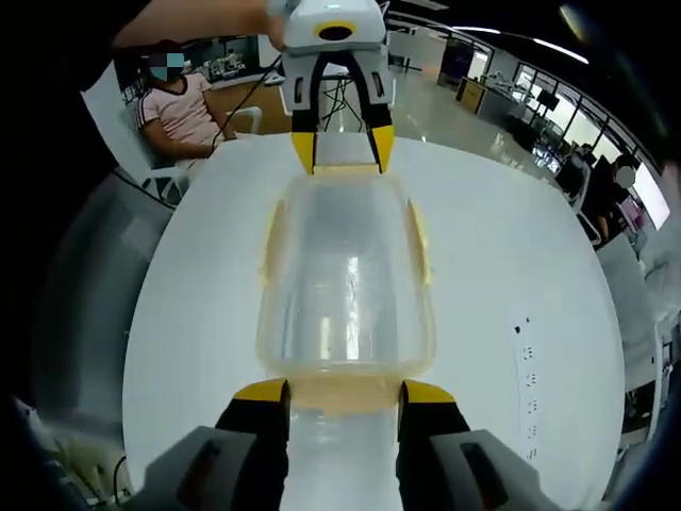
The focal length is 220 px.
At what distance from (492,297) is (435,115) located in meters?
3.706

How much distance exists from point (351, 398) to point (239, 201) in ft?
1.152

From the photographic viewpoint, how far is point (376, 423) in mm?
196

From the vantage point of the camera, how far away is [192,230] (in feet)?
1.010

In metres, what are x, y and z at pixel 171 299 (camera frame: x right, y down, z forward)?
(-0.239, 0.039, 0.247)

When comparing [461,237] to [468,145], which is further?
[468,145]

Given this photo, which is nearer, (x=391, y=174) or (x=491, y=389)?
(x=491, y=389)

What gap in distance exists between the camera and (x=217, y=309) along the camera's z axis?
0.814 feet

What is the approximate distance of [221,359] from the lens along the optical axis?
218 mm

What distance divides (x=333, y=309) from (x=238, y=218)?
0.227 metres

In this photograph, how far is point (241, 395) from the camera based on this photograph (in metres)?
0.081

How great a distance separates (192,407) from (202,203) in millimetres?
334

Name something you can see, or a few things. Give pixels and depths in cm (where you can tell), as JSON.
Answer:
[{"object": "container", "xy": [345, 282]}, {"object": "seated person", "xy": [181, 105]}, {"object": "table", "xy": [192, 319], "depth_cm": 23.7}]

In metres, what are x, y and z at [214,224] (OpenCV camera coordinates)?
(-0.207, -0.078, 0.315)

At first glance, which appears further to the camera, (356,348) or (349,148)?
(349,148)

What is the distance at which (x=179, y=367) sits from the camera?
0.204m

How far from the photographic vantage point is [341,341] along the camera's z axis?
19.4 cm

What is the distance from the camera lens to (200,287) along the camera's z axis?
260 millimetres
